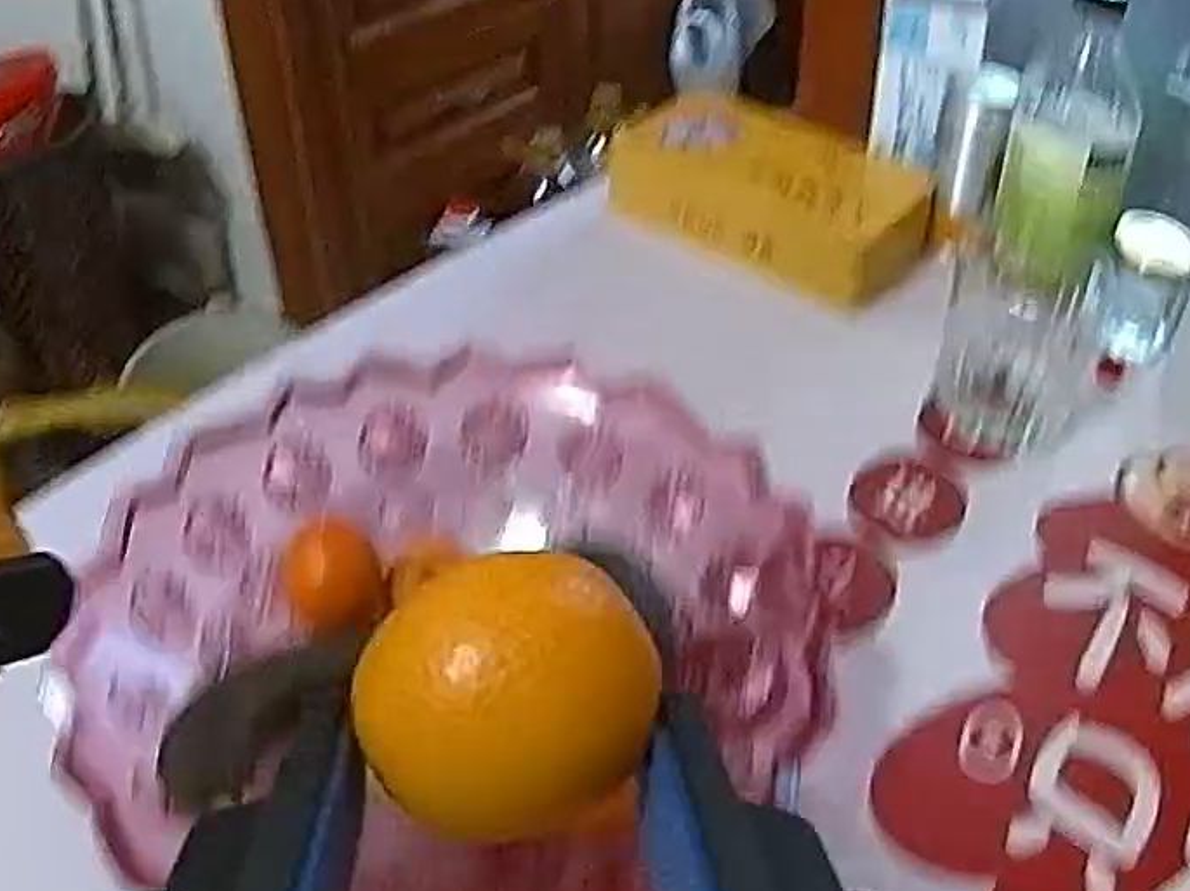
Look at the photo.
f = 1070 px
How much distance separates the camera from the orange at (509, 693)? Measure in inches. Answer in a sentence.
The distance from the camera to the orange at (509, 693) is 4.1 in.
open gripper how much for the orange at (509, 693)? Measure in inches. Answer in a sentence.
The real-world width of the orange at (509, 693) is close to 1.3 in.
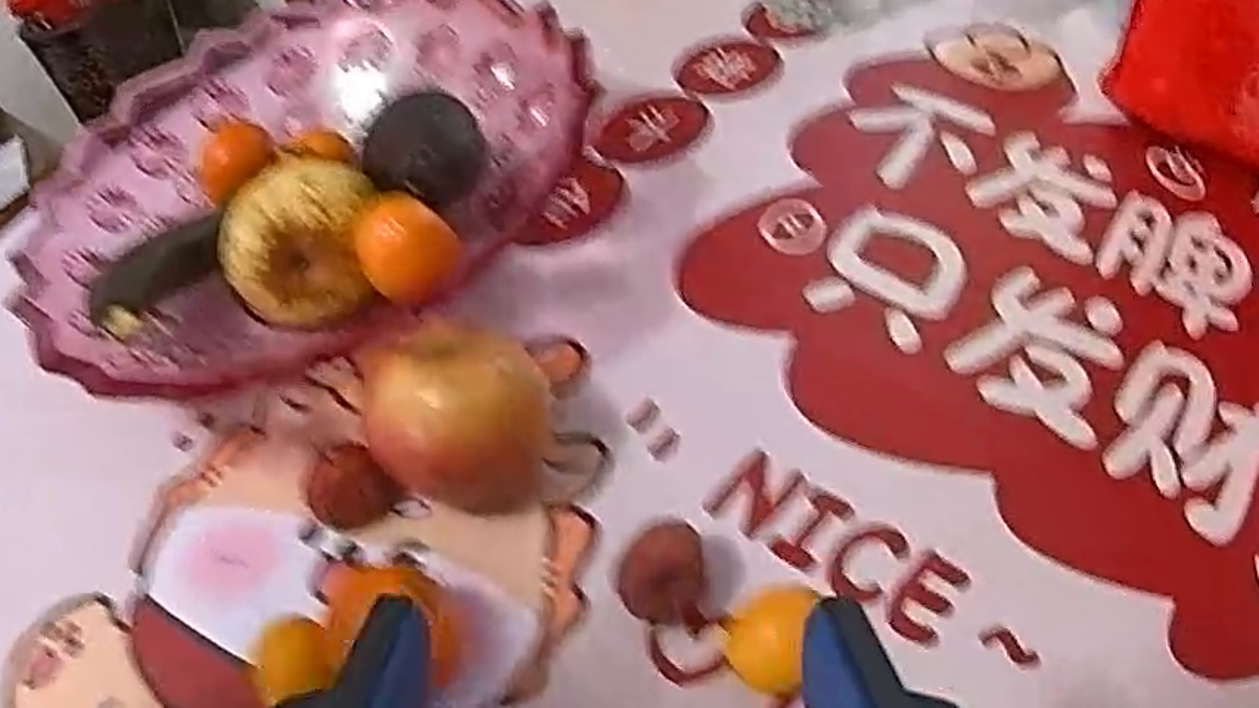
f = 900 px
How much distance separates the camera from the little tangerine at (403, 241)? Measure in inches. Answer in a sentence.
The distance from the camera to the little tangerine at (403, 241) is 12.8 in.
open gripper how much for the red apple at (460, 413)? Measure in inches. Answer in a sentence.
The real-world width of the red apple at (460, 413) is close to 2.4 in.
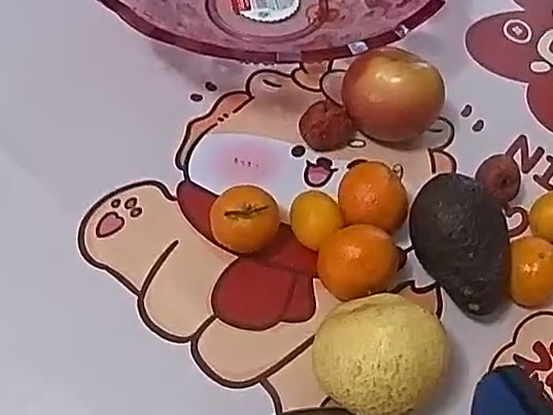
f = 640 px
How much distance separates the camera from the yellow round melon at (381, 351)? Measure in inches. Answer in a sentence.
The distance from the camera to the yellow round melon at (381, 351) is 10.6 in.
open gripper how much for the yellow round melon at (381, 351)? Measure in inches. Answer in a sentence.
The real-world width of the yellow round melon at (381, 351) is close to 2.3 in.
